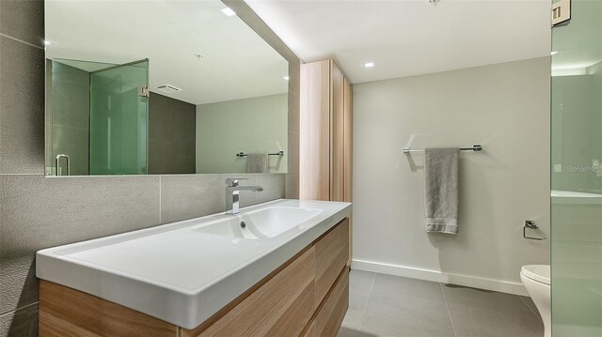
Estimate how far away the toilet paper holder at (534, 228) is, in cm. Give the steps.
Edge pixels: (523, 237), (546, 237)
Actual size ≈ 20.2 cm
Size in pixels = 546 − 523 = 23 px
Focal length ≈ 250 px
Depth = focal length × actual size ÷ size in pixels = 250 × 20.2 ÷ 23 = 219.6 cm
